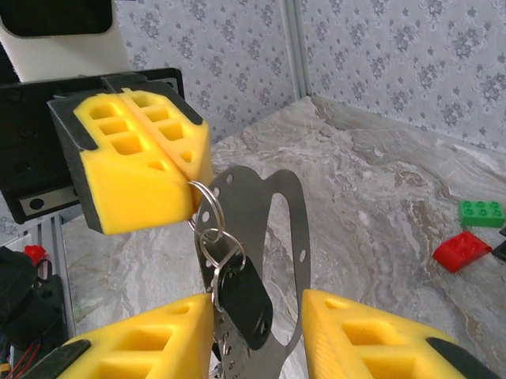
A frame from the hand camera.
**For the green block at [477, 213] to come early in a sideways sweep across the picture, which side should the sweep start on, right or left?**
right

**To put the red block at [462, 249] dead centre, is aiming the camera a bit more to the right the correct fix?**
yes

